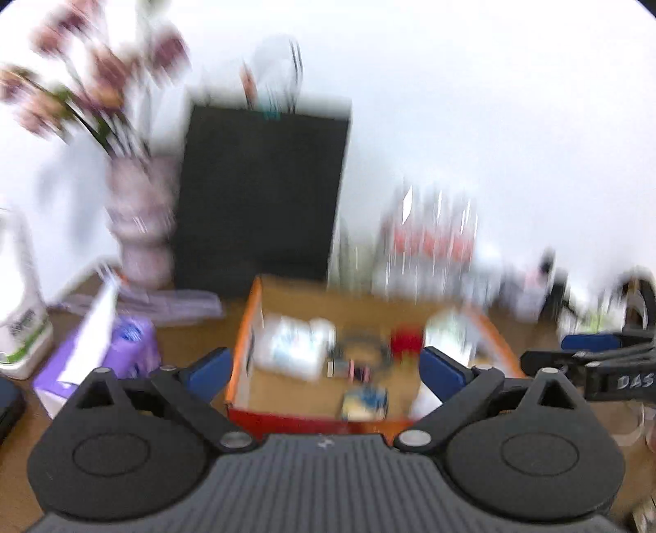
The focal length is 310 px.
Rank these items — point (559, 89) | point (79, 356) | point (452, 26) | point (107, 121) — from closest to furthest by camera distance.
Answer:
point (79, 356)
point (107, 121)
point (452, 26)
point (559, 89)

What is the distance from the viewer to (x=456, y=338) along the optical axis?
1.274 feet

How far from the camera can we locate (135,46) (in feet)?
0.843

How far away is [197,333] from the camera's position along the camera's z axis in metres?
0.394

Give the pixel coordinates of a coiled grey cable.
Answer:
[361,353]

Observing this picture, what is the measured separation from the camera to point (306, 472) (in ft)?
0.161

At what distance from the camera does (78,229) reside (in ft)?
1.692

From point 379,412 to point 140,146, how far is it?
489mm

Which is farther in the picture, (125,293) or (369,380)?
(125,293)

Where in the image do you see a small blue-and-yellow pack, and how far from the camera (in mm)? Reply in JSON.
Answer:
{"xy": [365, 402], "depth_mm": 316}

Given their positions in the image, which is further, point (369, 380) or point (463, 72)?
point (463, 72)

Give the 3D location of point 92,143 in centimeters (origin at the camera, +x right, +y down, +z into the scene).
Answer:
(-48.6, -27.3, 45.0)

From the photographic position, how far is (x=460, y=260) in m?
0.561

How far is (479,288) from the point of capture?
23.25 inches

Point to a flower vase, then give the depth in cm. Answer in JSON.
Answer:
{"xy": [142, 230], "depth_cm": 42.3}

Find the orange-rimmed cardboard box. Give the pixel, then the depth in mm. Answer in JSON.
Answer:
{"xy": [246, 328], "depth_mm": 315}

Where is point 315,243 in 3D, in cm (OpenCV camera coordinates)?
(-1.9, -4.8, 46.2)

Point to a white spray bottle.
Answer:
(21,328)

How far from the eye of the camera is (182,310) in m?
0.423

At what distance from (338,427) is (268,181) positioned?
1.103 feet

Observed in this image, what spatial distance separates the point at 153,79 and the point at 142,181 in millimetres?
160

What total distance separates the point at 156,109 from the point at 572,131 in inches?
35.28

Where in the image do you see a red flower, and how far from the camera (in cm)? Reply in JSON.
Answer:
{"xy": [404, 338], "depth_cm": 40.8}
